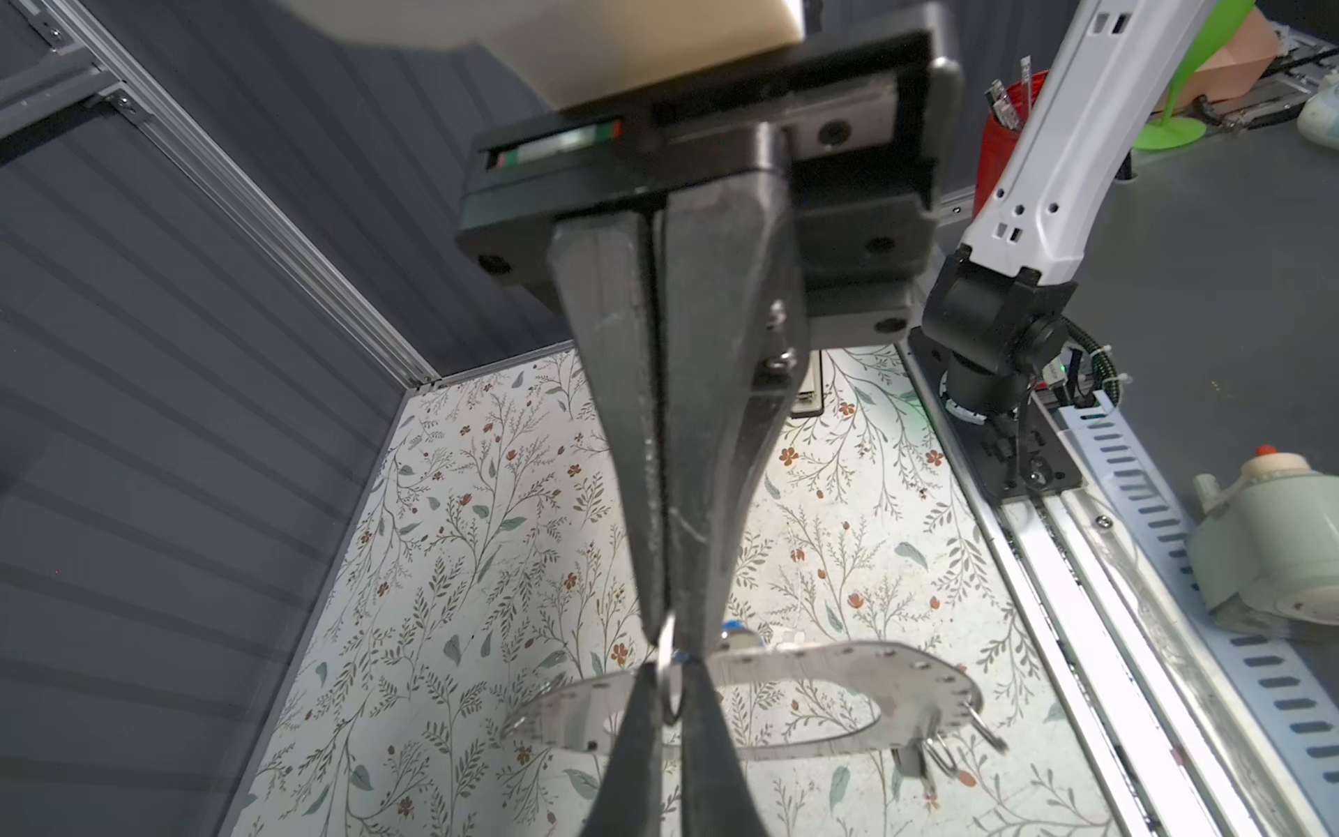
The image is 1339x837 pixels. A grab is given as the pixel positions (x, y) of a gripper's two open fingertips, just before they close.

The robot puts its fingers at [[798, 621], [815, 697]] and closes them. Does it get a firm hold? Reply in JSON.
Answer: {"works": false, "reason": "misses"}

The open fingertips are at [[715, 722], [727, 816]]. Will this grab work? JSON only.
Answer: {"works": false, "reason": "misses"}

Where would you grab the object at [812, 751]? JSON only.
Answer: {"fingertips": [[794, 722], [806, 781]]}

